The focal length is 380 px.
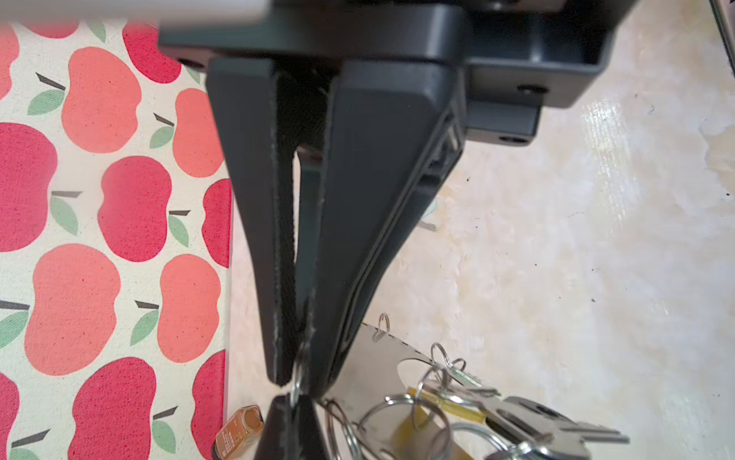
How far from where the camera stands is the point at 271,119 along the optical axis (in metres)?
0.08

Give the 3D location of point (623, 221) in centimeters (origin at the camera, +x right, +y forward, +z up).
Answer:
(22.9, 41.1, 1.1)

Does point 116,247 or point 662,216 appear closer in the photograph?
point 662,216

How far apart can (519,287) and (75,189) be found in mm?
662

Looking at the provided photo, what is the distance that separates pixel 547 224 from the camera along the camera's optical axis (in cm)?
44.5

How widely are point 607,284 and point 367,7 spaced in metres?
0.41

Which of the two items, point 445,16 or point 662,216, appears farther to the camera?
point 662,216

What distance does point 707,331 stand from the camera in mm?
377

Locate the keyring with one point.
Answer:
[364, 439]

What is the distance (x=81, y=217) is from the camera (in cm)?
56.0

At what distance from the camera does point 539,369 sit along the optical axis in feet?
1.43

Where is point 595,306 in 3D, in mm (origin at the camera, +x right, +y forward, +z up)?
(206, 417, -63)

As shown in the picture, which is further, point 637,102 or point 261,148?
point 637,102

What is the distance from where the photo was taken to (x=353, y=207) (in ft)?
0.26

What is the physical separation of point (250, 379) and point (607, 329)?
1.734ft

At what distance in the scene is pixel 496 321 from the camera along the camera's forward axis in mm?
463

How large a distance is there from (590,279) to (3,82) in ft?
2.67

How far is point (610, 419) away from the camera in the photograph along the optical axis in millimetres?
404

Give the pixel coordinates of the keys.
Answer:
(545, 427)
